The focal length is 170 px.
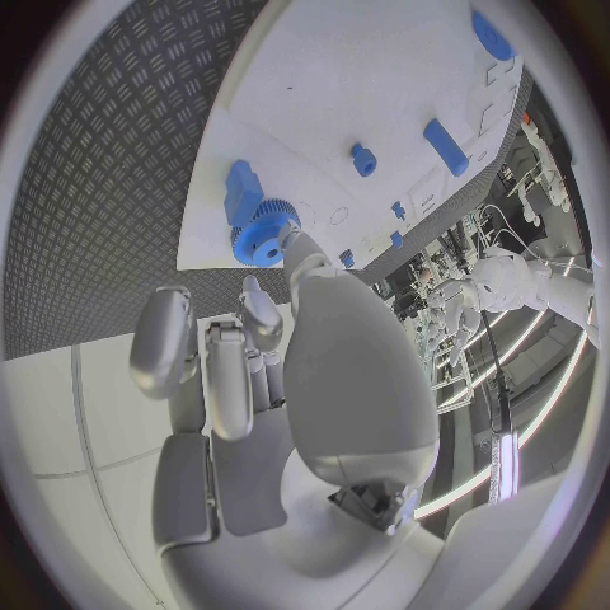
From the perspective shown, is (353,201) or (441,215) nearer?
(353,201)

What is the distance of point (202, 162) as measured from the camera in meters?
0.071

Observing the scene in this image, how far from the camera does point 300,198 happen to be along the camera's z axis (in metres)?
0.128

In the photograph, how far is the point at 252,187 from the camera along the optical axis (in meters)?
0.075

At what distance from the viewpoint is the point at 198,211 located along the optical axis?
3.74 inches

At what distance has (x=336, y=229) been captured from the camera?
19.4 centimetres

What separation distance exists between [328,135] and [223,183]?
65 millimetres

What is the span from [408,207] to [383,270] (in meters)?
0.348

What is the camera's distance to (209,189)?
87 mm

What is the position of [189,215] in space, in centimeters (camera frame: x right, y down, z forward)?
(-7.2, -4.7, 9.4)

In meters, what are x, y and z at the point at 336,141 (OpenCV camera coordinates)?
(0.021, -0.077, 0.082)

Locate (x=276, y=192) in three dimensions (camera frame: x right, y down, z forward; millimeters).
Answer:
(-17, -65, 113)

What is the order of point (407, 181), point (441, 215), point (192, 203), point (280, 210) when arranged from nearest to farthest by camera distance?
point (192, 203), point (280, 210), point (407, 181), point (441, 215)

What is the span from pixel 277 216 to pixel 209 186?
0.053 metres

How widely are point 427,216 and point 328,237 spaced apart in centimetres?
27.9

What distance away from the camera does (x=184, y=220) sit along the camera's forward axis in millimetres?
95

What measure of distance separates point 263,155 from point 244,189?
0.029 m

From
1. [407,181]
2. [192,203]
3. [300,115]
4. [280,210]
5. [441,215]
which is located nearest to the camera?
[300,115]

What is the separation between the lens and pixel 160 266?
117mm

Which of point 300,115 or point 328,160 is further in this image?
point 328,160

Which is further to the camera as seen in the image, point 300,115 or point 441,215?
point 441,215

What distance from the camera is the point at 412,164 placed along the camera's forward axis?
0.435 ft
